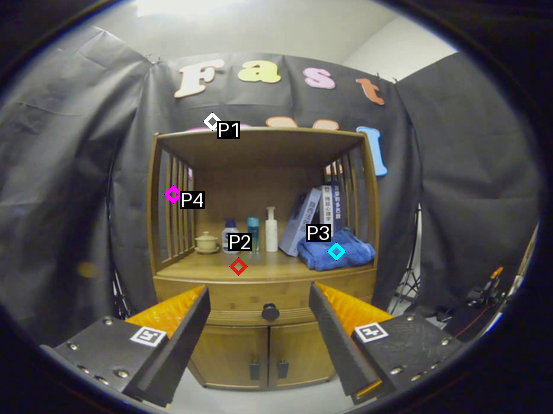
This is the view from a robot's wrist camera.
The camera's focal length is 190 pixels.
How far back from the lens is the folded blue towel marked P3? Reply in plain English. 44.5 cm or so.
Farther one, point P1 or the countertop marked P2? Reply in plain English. Looks like point P1.
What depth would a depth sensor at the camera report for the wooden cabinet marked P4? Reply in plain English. 53.5 cm or so.
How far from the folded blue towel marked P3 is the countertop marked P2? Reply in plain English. The distance is about 26.7 cm.
